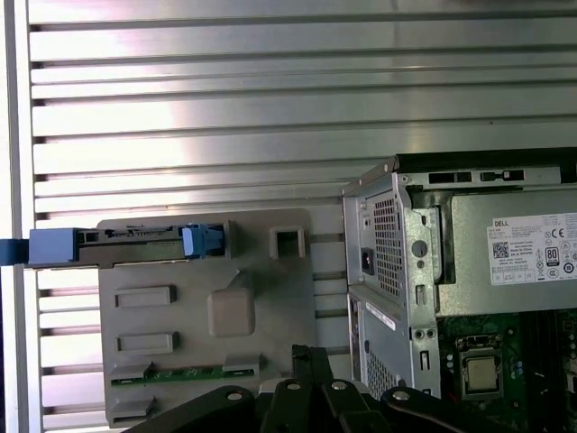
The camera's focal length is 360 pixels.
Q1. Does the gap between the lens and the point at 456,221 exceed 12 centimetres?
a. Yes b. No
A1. a

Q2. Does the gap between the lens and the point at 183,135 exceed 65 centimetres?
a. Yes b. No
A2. b

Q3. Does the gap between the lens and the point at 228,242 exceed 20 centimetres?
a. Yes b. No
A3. a

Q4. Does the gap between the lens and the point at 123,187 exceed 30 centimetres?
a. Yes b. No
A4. a

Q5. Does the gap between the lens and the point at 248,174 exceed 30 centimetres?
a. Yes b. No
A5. a

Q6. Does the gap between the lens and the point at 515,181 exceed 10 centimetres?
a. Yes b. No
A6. a

